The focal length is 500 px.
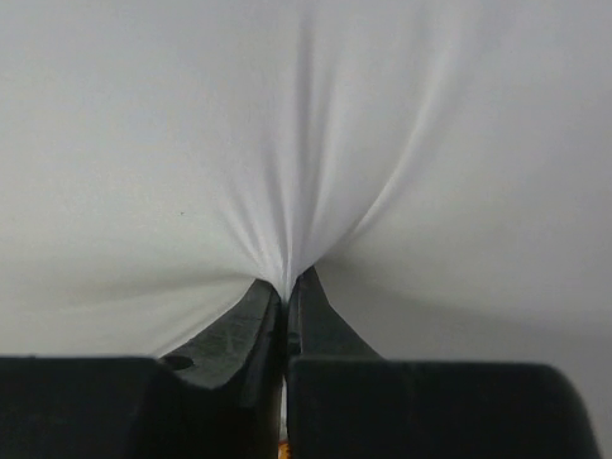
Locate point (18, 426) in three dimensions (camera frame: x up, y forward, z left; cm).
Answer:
(-1.2, 3.2, 1.8)

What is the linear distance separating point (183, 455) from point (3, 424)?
16 millimetres

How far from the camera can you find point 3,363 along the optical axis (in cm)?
3.4

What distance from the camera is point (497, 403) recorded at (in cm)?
3.2

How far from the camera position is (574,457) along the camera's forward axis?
1.20 inches

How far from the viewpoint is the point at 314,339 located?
0.086m

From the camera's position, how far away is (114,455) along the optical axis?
0.031 meters

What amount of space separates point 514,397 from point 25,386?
0.032 metres

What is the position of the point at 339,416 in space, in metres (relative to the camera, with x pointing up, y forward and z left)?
(-0.012, 0.032, -0.002)

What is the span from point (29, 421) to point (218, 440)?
0.084 ft

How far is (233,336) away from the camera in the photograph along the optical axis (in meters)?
0.088

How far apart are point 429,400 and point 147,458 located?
0.75 inches

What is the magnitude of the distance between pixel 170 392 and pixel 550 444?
0.086 ft

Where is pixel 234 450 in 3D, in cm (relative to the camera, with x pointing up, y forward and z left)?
(-2.6, 5.9, 0.8)

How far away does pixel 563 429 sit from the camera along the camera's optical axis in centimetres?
3.1

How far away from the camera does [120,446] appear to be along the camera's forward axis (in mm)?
31

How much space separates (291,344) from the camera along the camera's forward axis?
0.283 feet
